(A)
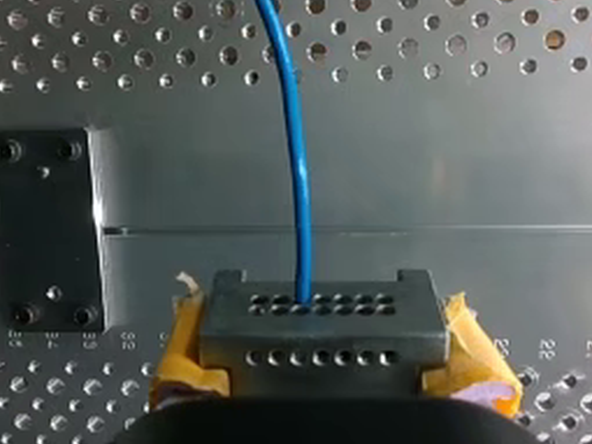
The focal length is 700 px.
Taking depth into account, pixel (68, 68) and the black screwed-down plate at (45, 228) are 7.8 cm apart.
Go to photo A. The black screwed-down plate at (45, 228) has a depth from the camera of 34.2 cm.
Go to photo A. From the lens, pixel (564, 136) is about 29.8 cm away.
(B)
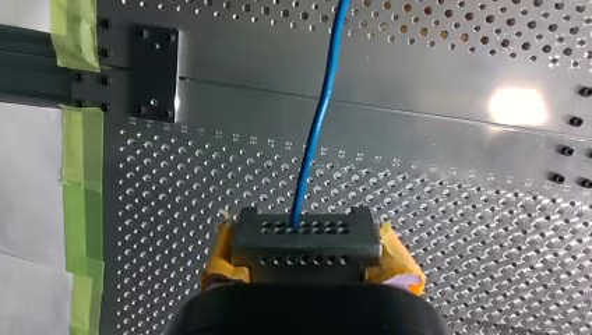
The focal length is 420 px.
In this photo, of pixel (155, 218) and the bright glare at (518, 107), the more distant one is pixel (155, 218).
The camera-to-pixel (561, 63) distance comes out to 41.4 cm.
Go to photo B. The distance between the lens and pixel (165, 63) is 45.3 cm.
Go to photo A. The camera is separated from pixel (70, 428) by 36.3 cm.
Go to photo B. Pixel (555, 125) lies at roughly 43.0 cm from the camera.
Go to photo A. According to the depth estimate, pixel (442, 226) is 31.3 cm from the camera.
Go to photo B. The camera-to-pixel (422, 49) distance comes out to 42.4 cm.
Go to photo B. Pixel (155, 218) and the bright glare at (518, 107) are 42.3 cm apart.
